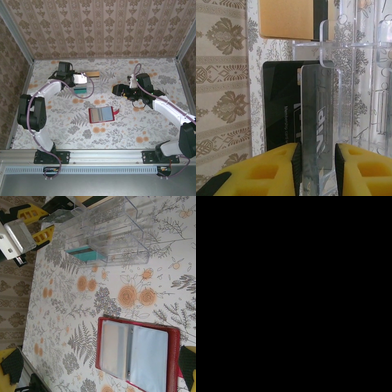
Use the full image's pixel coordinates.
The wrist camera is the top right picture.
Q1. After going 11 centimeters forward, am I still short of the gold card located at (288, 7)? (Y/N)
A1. N

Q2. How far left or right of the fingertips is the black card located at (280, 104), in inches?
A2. Probably 0.9 inches left.

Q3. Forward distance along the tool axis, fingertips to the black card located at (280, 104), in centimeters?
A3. Approximately 2.7 centimeters.

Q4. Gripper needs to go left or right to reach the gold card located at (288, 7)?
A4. I'm going with left.

